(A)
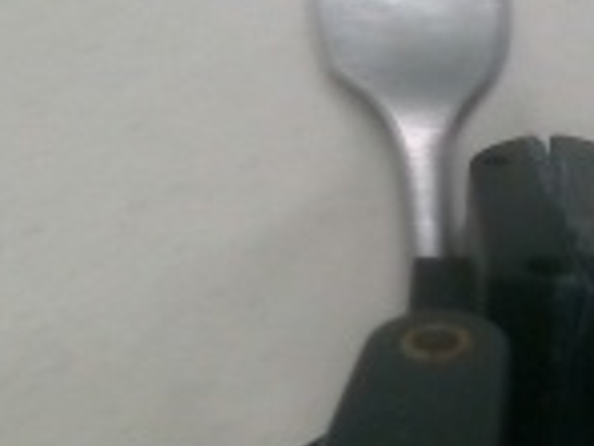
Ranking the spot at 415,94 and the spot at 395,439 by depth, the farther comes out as the spot at 415,94.
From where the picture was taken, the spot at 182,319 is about 0.107 m away.
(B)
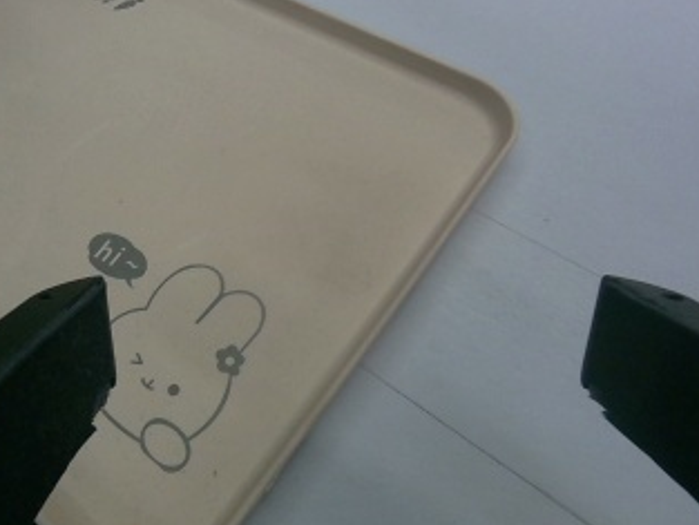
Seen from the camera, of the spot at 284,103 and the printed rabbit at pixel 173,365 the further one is the spot at 284,103.
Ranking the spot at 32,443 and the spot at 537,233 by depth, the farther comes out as the spot at 537,233.
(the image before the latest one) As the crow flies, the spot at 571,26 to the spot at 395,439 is 0.065 m.
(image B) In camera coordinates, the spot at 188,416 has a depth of 0.177 m.
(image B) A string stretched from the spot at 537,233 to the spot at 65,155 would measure 0.235 m.
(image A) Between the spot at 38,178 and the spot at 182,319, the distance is 0.023 m.
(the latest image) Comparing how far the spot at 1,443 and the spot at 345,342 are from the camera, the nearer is the spot at 1,443.
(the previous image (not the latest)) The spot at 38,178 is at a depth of 0.109 m.
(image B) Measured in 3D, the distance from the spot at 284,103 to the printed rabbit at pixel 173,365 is 0.151 m.
